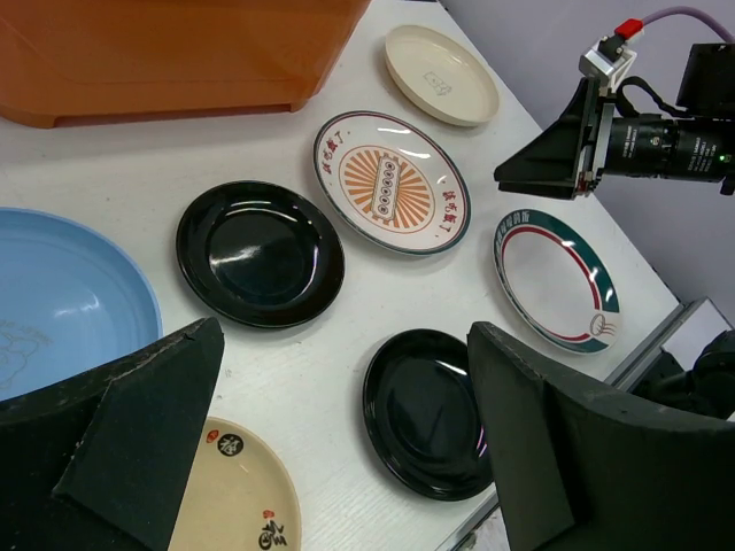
| breadth of the glossy black round plate located at (261, 257) | 14.6 cm |
| farther target (the glossy black round plate located at (261, 257), the tan plate located at (241, 504)) | the glossy black round plate |
